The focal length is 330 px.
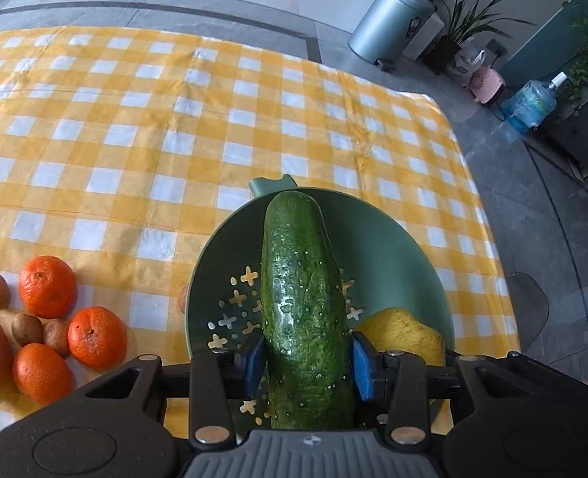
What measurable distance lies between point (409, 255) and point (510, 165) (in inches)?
68.94

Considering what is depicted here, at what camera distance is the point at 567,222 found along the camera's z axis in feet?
5.449

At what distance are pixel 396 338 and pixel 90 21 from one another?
1.448 m

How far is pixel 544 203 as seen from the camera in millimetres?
1574

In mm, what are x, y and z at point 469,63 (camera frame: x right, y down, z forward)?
(1025, -1066, 1585)

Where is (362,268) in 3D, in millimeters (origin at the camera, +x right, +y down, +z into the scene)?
(61, 26, 291)

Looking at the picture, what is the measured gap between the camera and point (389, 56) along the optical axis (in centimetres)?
135.7

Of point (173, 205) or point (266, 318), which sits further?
point (173, 205)

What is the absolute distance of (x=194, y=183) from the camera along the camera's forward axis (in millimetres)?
299

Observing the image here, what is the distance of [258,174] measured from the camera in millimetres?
330

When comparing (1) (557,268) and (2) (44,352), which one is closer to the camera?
(2) (44,352)

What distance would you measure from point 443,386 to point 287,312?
0.066 meters

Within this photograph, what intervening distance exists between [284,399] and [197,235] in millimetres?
189

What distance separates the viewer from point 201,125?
331 mm

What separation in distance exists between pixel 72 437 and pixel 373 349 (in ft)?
0.324

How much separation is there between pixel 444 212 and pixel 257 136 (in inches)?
10.34

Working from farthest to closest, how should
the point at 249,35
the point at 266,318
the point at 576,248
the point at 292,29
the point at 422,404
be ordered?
the point at 576,248 → the point at 292,29 → the point at 249,35 → the point at 266,318 → the point at 422,404

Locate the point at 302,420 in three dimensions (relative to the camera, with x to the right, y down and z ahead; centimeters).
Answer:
(0.3, 6.8, 11.3)

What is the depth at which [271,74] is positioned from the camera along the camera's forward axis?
41.2 cm

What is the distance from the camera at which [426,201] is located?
0.409 meters

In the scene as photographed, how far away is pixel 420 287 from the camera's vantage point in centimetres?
25.7

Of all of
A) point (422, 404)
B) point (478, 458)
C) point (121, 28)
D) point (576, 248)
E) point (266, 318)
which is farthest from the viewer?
point (576, 248)

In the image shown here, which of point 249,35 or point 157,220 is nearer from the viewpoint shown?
point 157,220
